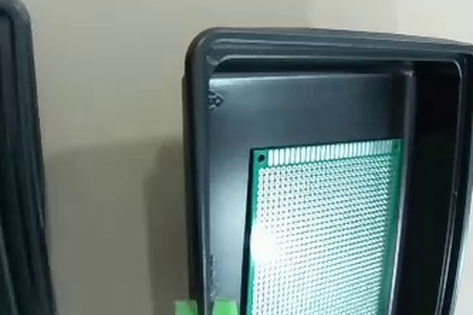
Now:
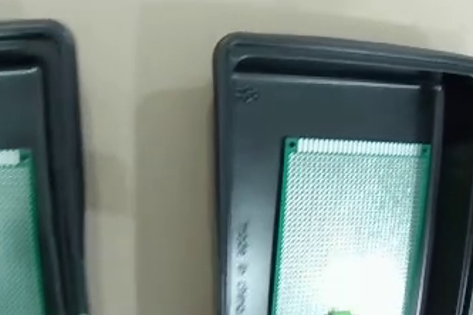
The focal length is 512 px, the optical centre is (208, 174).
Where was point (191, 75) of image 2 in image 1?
[142, 55]
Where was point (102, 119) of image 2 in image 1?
[50, 105]
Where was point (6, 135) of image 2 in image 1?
out of view
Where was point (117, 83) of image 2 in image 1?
[64, 64]
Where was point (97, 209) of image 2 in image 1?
[47, 203]
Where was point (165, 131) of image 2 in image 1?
[116, 115]
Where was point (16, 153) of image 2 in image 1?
out of view
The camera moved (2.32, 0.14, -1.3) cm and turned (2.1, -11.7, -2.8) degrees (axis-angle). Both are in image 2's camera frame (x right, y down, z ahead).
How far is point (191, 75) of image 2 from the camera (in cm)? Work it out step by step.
Match in image 1: (142, 55)
Lens distortion: small
With the camera's turn undone = (142, 55) rotated by (-2.1, 11.7, 2.8) degrees = (252, 75)
Parallax in x = 252 − 191 = 61 px
Pixels from centre = 252 − 208 = 44 px
Depth = (focal length × move right − pixels from centre × move ahead) / parallax = (512 × 2.32 − 44 × (-1.3)) / 61 = (1187.84 − (-57.2)) / 61 = 1245.04 / 61 = 20.4 cm
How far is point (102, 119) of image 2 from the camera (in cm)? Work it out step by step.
Match in image 1: (50, 105)
Lens distortion: too large to triangulate
Depth by eye ≈ 20.1 cm
